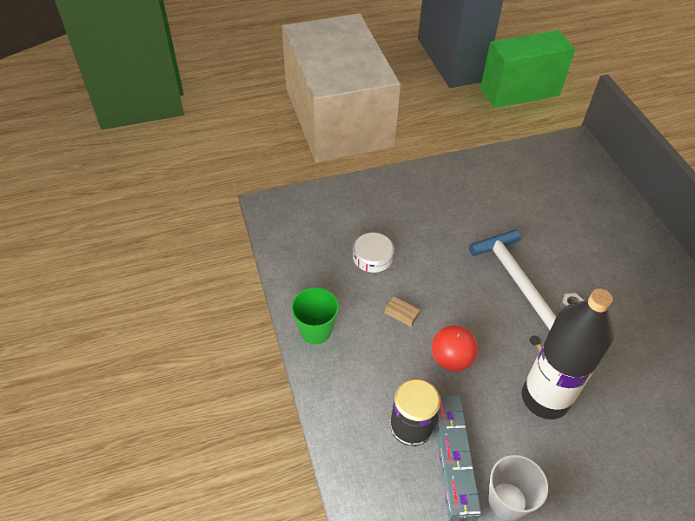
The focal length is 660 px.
Which one's nearer, the block at column 402, row 311 or the box at column 456, row 461? Reply in plain English. The block at column 402, row 311 and the box at column 456, row 461 differ in depth, and the closer of them is the box.
From this vantage point, how far off is the point at column 307, row 327 in millimeters? A rough figure will do. Reply in plain English. The point at column 307, row 327 sits 1175 millimetres from the camera.
For my depth test, please say which of the cup at column 314, row 313 and the can at column 414, row 412 is the farther object. Reply in plain English. Of the cup at column 314, row 313 and the can at column 414, row 412, the camera is farther from the cup.
What's the range from the camera to the point at column 548, row 447 in millimeters? A rough figure will do. Reply in plain English. The camera is separated from the point at column 548, row 447 by 1121 millimetres.
I want to know how far the point at column 539, row 474 is from the camera. [millimeters] A rough figure will do. Reply in plain English. From the lens, the point at column 539, row 474 is about 1013 millimetres away.
